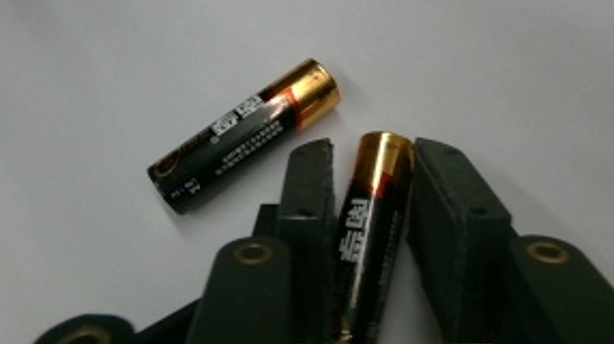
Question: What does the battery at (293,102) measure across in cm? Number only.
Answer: 1.3

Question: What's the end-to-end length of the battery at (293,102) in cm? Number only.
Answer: 5.0

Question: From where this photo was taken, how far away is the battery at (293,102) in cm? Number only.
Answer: 11.6

